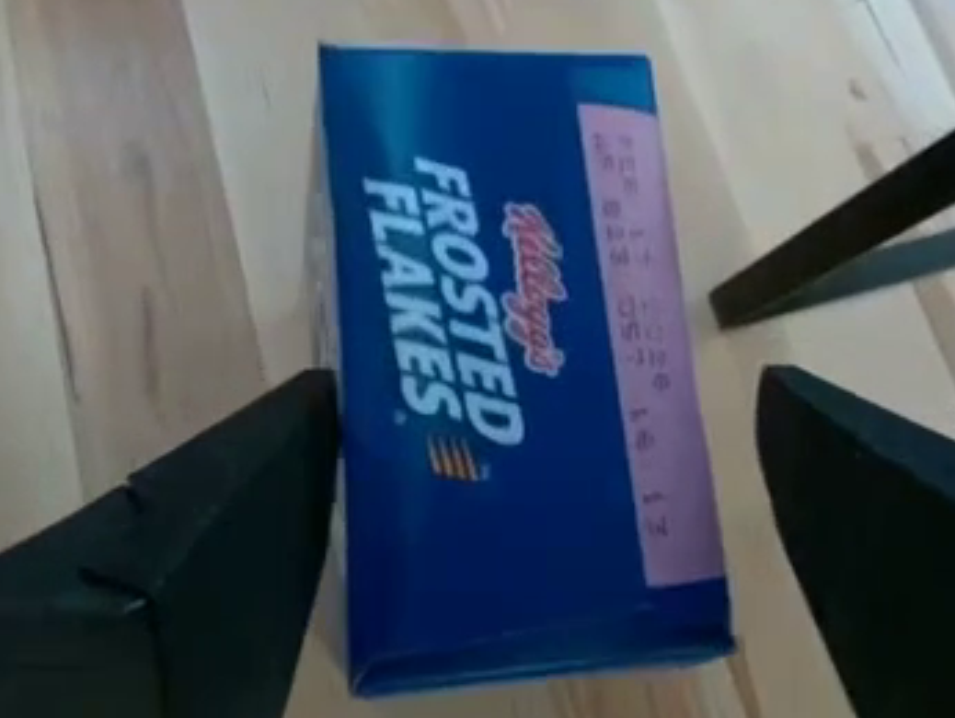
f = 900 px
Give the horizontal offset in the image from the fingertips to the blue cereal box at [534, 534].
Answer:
Left by 0.2 in.
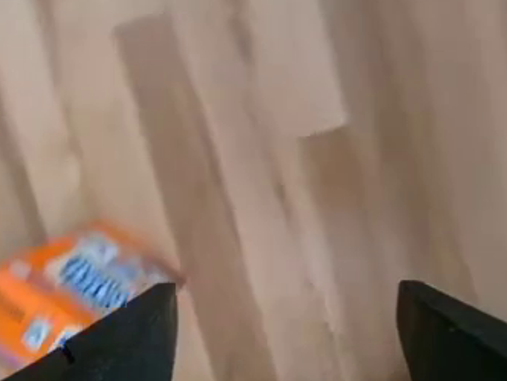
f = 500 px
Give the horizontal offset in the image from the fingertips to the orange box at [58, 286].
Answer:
Left by 4.1 in.
